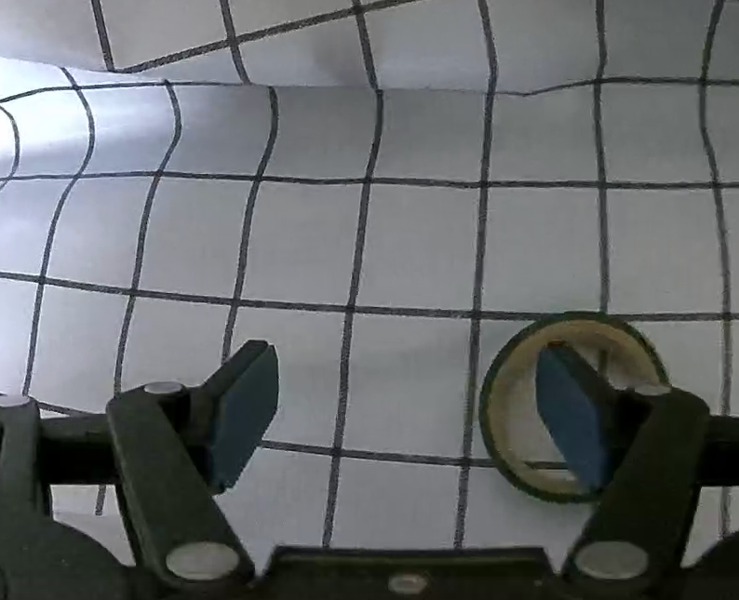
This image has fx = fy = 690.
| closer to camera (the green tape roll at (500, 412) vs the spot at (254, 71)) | the green tape roll at (500, 412) |
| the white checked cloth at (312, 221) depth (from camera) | 203 millimeters |
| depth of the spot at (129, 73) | 223 millimeters |
